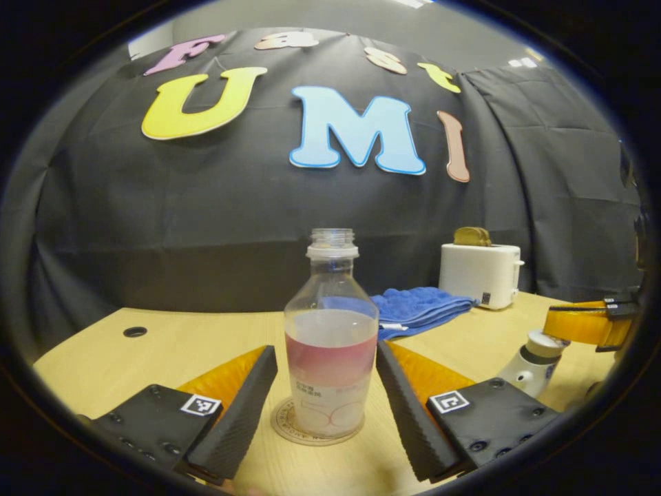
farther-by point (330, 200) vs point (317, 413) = 397 millimetres
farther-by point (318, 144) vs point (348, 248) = 360 millimetres
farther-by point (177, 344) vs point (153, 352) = 52 millimetres
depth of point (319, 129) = 498 millimetres
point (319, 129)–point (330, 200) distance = 227 millimetres
